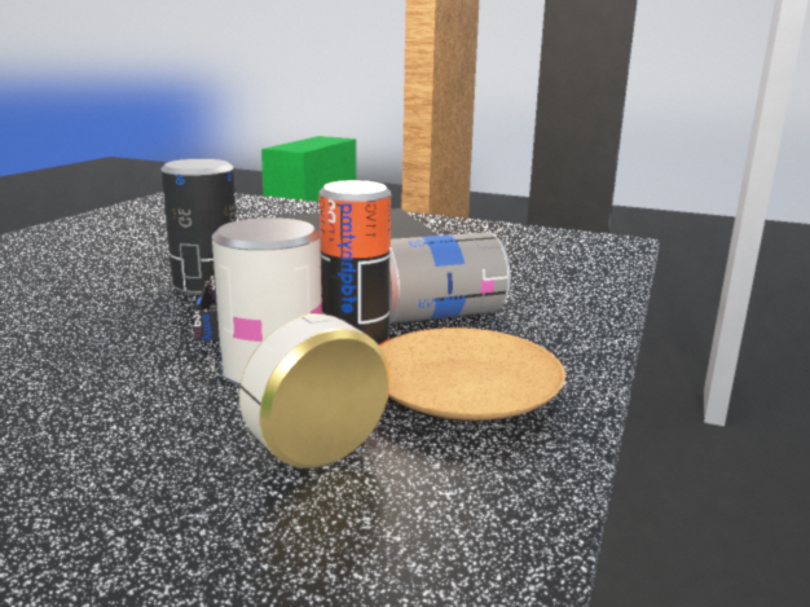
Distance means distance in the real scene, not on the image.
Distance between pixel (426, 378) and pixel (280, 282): 0.130 metres
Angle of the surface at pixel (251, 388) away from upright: 18°
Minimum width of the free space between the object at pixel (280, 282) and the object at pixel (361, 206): 0.006 metres
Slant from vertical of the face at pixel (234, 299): 0°
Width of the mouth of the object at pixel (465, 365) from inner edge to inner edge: 0.137 metres
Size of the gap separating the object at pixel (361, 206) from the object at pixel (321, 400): 0.084 metres
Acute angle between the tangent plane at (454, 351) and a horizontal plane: 28°
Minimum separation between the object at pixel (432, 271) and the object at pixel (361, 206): 0.020 metres
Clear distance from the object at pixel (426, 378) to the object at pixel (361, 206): 0.006 metres
